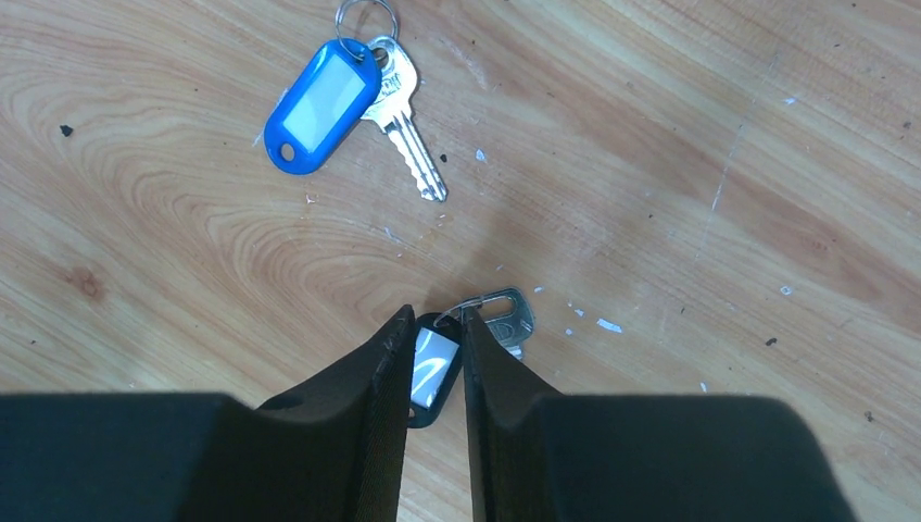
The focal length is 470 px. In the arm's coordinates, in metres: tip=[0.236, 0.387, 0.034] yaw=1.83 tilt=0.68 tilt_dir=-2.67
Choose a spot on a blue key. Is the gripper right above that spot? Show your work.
Blue key: pixel (333, 91)
Going straight down, the gripper lands at: (445, 307)
Gap right in the picture ≈ -0.034 m
Gap up in the picture ≈ 0.071 m
Picture right, in the arm's axes = (cos(yaw), sin(yaw)) = (cos(1.83), sin(1.83)) = (-0.256, 0.967)
Picture up, in the arm's axes = (-sin(yaw), cos(yaw)) = (-0.967, -0.256)
Move = gap right · picture right + gap up · picture up = -0.034 · (-0.256, 0.967) + 0.071 · (-0.967, -0.256) = (-0.060, -0.051) m
New position = tip + move = (0.236, 0.387) + (-0.060, -0.051) = (0.176, 0.336) m
Length of the move = √((-0.060)² + (-0.051)²) = 0.079 m
Lined up (within 0.02 m)? 0.079 ≥ 0.02, so no
